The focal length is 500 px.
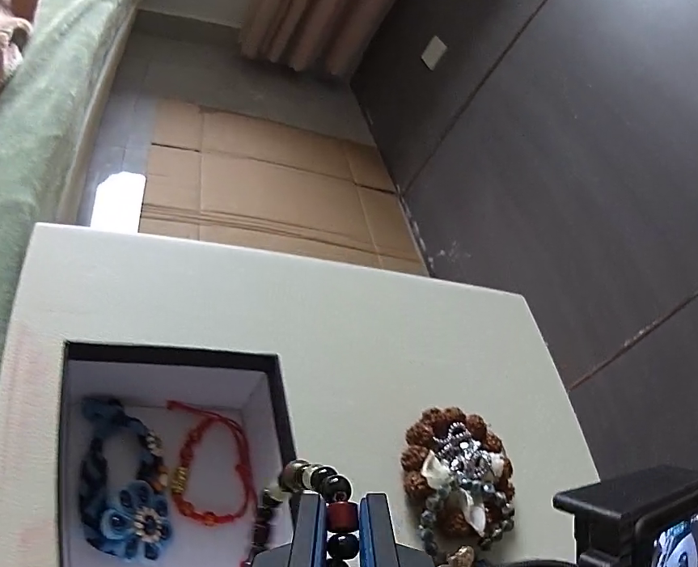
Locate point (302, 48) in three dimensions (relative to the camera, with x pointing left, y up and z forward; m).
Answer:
(0.150, 0.799, 1.545)

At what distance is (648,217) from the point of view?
2.336ft

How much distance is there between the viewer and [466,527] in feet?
0.877

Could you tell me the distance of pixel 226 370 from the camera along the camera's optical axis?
0.234 meters

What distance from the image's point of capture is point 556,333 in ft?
2.789

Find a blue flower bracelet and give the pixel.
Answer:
[124, 488]

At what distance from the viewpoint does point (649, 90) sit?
72.3cm

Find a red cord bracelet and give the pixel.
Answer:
(214,473)

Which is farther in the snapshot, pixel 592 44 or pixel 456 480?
pixel 592 44

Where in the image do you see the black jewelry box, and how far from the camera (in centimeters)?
[180, 561], 19.9 centimeters

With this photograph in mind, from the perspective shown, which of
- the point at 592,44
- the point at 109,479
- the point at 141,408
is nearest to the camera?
the point at 109,479

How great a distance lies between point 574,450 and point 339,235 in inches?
33.81

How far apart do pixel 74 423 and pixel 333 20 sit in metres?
1.615

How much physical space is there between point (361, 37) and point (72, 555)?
68.44 inches

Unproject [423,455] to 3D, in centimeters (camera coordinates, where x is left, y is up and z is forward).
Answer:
(-4.6, -10.4, 29.0)

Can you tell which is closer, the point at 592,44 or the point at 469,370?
the point at 469,370

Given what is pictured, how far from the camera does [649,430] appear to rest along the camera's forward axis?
0.644 metres

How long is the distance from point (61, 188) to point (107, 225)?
1.617 ft

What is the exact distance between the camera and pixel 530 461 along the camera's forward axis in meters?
0.345

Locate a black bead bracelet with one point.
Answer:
[341,549]

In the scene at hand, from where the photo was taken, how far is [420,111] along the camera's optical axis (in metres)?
1.364
